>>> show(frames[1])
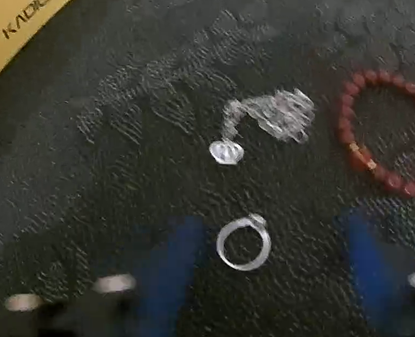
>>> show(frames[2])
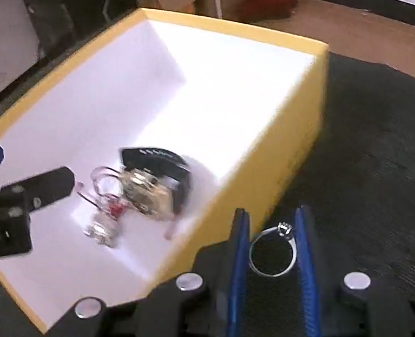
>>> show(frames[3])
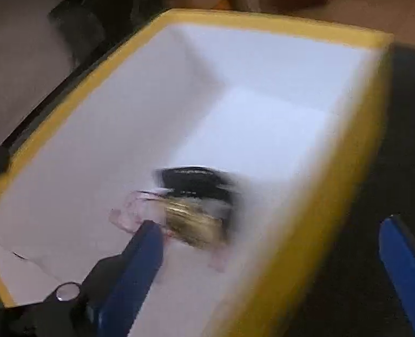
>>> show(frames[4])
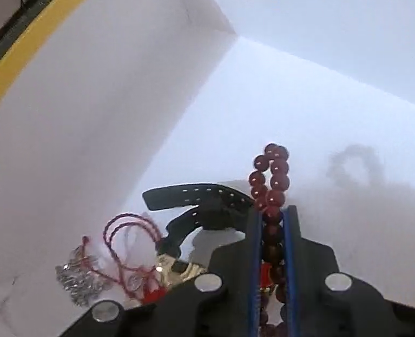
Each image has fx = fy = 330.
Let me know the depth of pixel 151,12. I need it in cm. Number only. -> 22.6
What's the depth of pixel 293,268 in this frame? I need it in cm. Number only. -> 8.5
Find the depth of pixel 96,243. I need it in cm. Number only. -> 21.5
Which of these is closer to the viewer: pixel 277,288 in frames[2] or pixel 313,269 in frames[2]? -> pixel 313,269 in frames[2]
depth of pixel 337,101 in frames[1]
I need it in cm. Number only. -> 15.0
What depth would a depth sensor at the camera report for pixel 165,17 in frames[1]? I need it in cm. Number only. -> 21.0
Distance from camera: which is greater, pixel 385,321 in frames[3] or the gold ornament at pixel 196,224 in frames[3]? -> gold ornament at pixel 196,224 in frames[3]
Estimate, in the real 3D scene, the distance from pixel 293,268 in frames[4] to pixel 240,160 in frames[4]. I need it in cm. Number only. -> 13.1
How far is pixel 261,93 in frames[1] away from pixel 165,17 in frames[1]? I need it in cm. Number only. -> 10.0
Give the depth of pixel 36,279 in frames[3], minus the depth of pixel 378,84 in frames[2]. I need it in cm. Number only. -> -8.5
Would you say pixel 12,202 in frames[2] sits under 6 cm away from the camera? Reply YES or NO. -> NO
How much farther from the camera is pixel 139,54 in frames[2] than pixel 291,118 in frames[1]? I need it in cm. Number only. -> 25.2
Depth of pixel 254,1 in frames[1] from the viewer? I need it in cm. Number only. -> 20.5
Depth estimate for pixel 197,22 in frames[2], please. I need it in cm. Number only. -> 34.1
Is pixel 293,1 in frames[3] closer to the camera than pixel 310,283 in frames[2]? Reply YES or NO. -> NO
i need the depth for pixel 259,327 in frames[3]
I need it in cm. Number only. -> 18.0
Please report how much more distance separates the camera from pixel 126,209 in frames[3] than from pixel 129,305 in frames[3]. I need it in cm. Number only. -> 24.7
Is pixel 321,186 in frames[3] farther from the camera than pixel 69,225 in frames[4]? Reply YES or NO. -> NO
